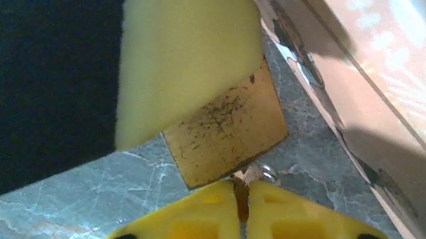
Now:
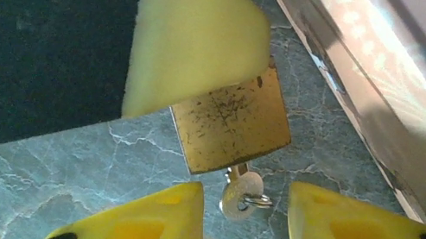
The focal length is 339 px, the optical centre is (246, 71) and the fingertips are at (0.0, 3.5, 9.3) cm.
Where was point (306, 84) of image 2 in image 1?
[288, 73]
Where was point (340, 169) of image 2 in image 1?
[326, 169]
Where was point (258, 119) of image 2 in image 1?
[255, 118]
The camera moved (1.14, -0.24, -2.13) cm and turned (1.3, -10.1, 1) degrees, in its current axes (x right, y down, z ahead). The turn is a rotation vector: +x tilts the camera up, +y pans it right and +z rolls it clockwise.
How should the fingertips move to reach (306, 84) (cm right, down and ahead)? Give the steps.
Match in image 1: (288, 73)
Lens distortion: small
With the camera's turn undone = (288, 73) rotated by (-1.3, 10.1, -1) degrees = (351, 80)
Disparity in x = 351 - 306 = 45 px
Pixels from centre = 351 - 246 = 105 px
Depth = (focal length * move right - pixels from centre * move ahead) / disparity = (339 * 1.14 - 105 * (-2.13)) / 45 = (386.46 - (-223.65)) / 45 = 610.11 / 45 = 13.6 cm
Right of the camera = (x - centre x) * depth / focal length = (306 - 246) * 13.6 / 339 = 2.4 cm
Down from the camera = (y - centre y) * depth / focal length = (84 - 71) * 13.6 / 339 = 0.5 cm
Offset = (right, down, depth) - fingertips = (2.4, 0.5, 13.6) - (0.0, 3.5, 9.3) = (2.4, -3.0, 4.3) cm
Between the fingers? no
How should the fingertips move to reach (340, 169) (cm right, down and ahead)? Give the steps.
Match in image 1: (326, 169)
Lens distortion: small
With the camera's turn undone = (326, 169) rotated by (-1.3, 10.1, -1) degrees = (395, 182)
Disparity in x = 395 - 340 = 55 px
Pixels from centre = 395 - 246 = 149 px
Depth = (focal length * move right - pixels from centre * move ahead) / disparity = (339 * 1.14 - 149 * (-2.13)) / 55 = (386.46 - (-317.37)) / 55 = 703.83 / 55 = 12.8 cm
Right of the camera = (x - centre x) * depth / focal length = (340 - 246) * 12.8 / 339 = 3.5 cm
Down from the camera = (y - centre y) * depth / focal length = (169 - 71) * 12.8 / 339 = 3.7 cm
Offset = (right, down, depth) - fingertips = (3.5, 3.7, 12.8) - (0.0, 3.5, 9.3) = (3.5, 0.2, 3.5) cm
Between the fingers? no
